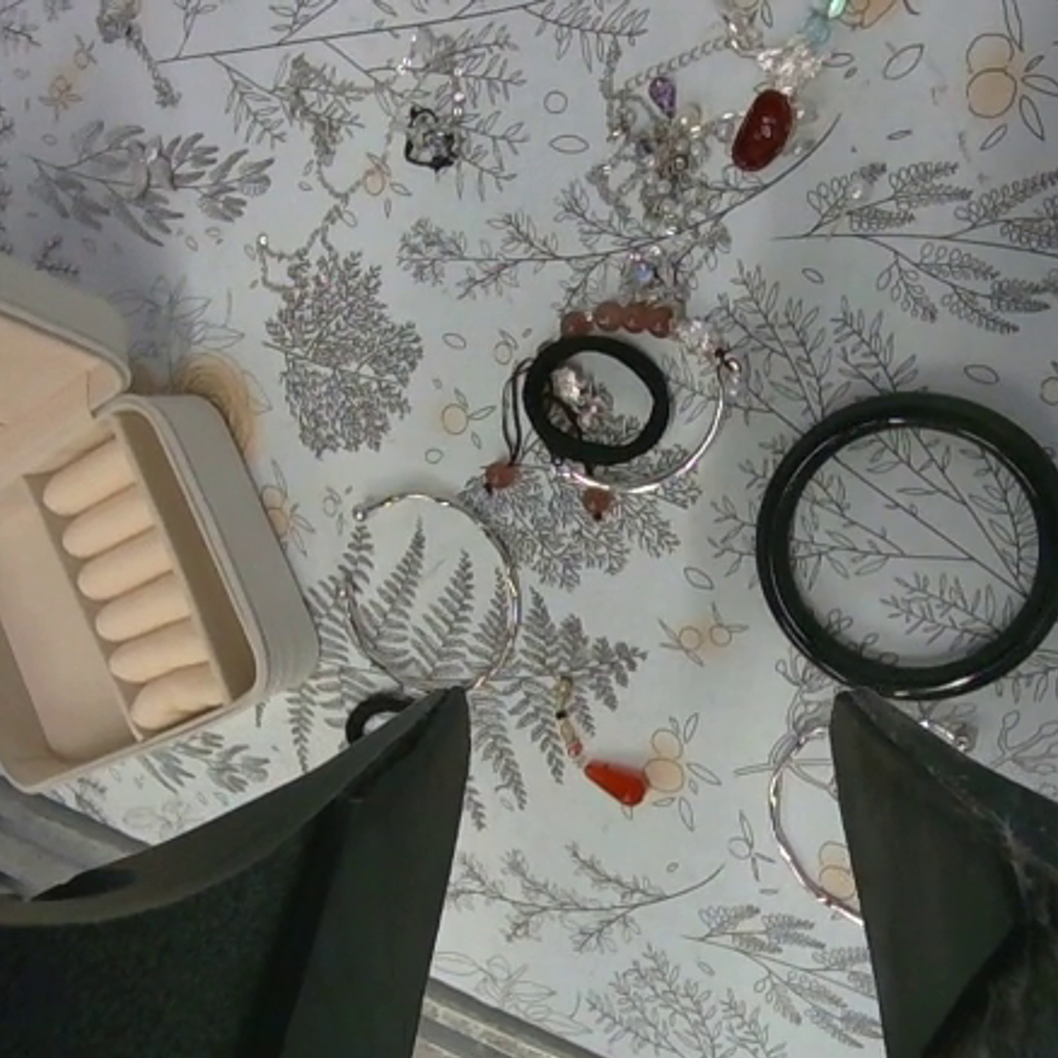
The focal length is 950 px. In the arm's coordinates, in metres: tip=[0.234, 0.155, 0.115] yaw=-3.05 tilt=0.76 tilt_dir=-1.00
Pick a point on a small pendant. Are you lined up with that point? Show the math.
Small pendant: pixel (762, 138)
Where the gripper would land, going straight down: (823, 579)
Error right in the picture: about -0.016 m
Error up in the picture: about 0.107 m
Picture right, in the arm's axes = (cos(yaw), sin(yaw)) = (cos(-3.05), sin(-3.05)) = (-0.996, -0.091)
Picture up, in the arm's axes = (-sin(yaw), cos(yaw)) = (0.091, -0.996)
Move = error right * picture right + error up * picture up = -0.016 * (-0.996, -0.091) + 0.107 * (0.091, -0.996) = (0.026, -0.105) m
Target = tip + move = (0.234, 0.155) + (0.026, -0.105) = (0.260, 0.050) m
Distance to move = sqrt(0.026^2 + (-0.105)^2) = 0.108 m
Lined up (within 0.02 m)? 0.108 >= 0.02, so no
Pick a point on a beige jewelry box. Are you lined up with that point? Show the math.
Beige jewelry box: pixel (1, 363)
Where the gripper would land, going straight down: (823, 579)
Error right in the picture: about -0.245 m
Error up in the picture: about 0.057 m
Picture right, in the arm's axes = (cos(yaw), sin(yaw)) = (cos(-3.05), sin(-3.05)) = (-0.996, -0.091)
Picture up, in the arm's axes = (-sin(yaw), cos(yaw)) = (0.091, -0.996)
Move = error right * picture right + error up * picture up = -0.245 * (-0.996, -0.091) + 0.057 * (0.091, -0.996) = (0.249, -0.034) m
Target = tip + move = (0.234, 0.155) + (0.249, -0.034) = (0.483, 0.121) m
Distance to move = sqrt(0.249^2 + (-0.034)^2) = 0.251 m
Lined up (within 0.02 m)? 0.251 >= 0.02, so no
